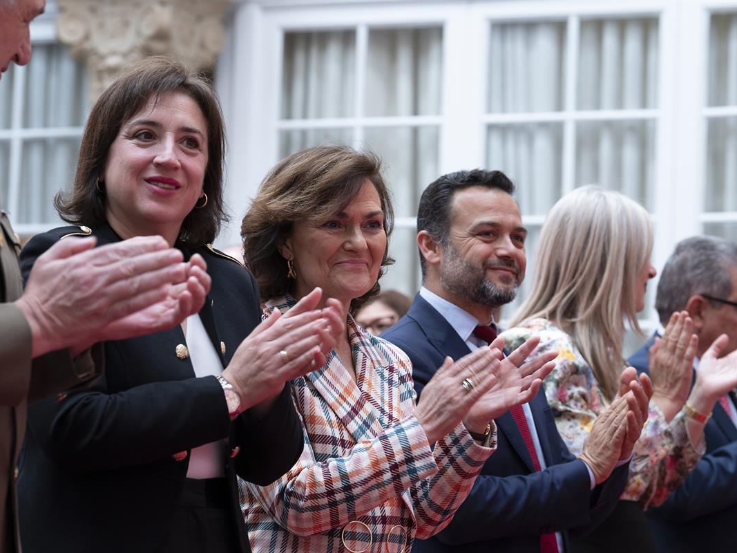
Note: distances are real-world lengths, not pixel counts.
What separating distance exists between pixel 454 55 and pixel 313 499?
4.92 m

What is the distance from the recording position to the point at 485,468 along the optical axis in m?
3.58

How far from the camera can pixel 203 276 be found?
83.7 inches

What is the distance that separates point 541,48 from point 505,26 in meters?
0.27

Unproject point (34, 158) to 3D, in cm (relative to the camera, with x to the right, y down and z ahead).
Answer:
(-222, -78, 787)

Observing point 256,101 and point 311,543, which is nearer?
point 311,543

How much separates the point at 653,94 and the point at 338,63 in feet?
6.44

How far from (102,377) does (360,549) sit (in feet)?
2.81

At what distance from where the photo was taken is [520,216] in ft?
13.6

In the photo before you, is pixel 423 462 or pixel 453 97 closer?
pixel 423 462

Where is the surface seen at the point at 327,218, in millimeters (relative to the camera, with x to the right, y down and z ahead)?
(-113, -160, 3279)

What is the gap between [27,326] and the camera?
187cm

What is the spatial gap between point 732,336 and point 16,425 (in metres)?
3.55

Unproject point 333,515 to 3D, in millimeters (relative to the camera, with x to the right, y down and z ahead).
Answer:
(-83, 563, 2793)

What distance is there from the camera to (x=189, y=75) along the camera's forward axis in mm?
2925

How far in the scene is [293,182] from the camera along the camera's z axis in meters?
3.33

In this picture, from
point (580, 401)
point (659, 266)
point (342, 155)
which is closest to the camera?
point (342, 155)

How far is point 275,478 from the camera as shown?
2.70 m

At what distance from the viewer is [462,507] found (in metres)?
3.35

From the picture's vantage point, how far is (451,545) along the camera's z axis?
11.4ft

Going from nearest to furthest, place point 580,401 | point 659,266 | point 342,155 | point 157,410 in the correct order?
point 157,410
point 342,155
point 580,401
point 659,266

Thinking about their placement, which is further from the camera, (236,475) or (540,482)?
(540,482)

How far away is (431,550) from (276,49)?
15.3ft
